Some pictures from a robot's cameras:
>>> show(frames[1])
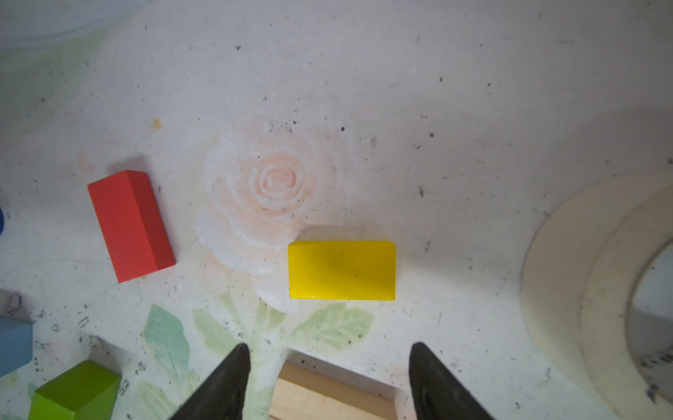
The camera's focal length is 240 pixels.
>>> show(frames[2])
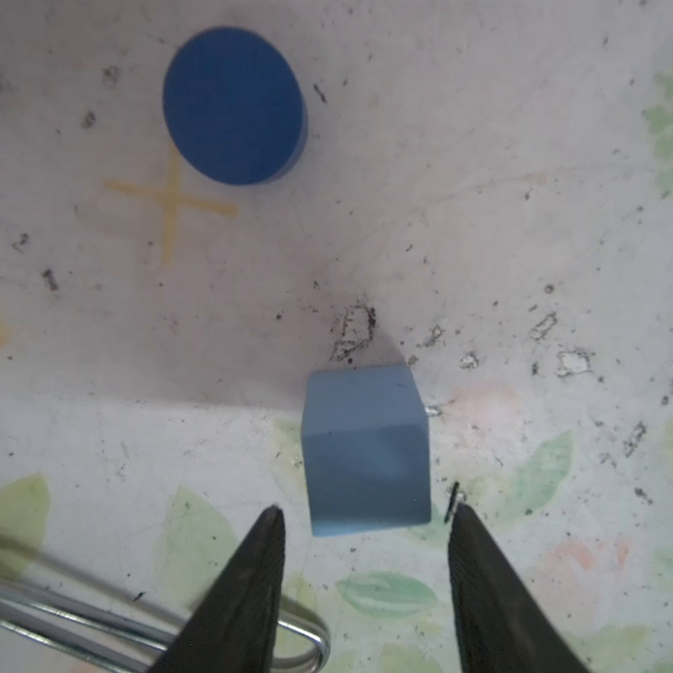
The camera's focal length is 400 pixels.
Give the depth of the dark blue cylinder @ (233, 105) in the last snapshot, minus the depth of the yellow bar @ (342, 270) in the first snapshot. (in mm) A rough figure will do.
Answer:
-46 mm.
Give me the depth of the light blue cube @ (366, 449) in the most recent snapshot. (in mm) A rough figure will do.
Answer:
95 mm.
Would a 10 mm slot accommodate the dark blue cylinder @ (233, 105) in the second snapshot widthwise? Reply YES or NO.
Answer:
NO.
